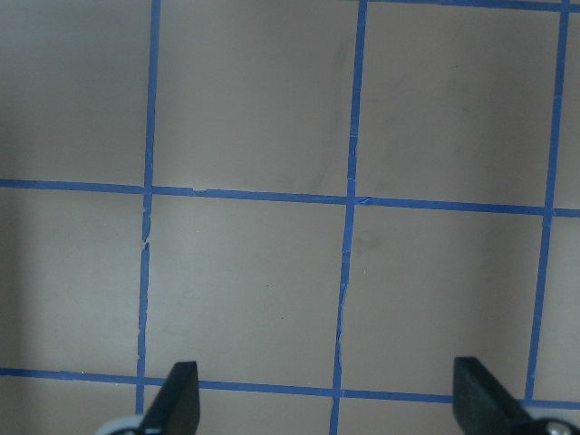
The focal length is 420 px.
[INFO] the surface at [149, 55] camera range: 492 millimetres
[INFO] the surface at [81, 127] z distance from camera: 499 millimetres
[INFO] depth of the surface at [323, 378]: 518 millimetres
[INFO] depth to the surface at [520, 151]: 493 millimetres
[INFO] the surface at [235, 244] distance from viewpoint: 508 millimetres
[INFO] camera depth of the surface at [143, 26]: 490 millimetres
